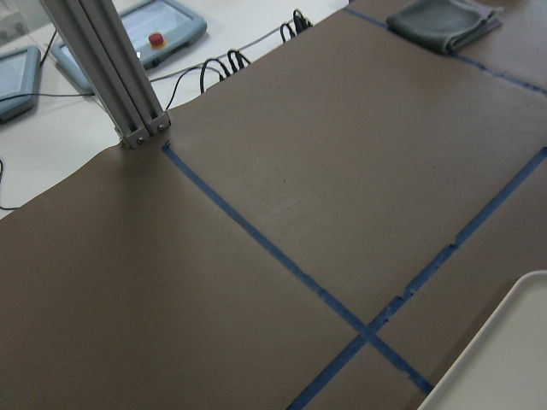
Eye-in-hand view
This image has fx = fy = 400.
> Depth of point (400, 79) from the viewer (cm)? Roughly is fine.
Point (400, 79) sits about 55 centimeters away.
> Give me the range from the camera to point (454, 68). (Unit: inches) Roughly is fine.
That's 21 inches.
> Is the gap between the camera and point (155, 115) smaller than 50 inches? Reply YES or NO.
YES
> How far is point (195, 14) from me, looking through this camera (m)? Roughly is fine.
About 0.86 meters.
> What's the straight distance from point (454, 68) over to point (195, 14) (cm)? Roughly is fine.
approx 57 centimeters
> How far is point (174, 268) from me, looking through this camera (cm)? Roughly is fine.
Somewhere near 42 centimeters.
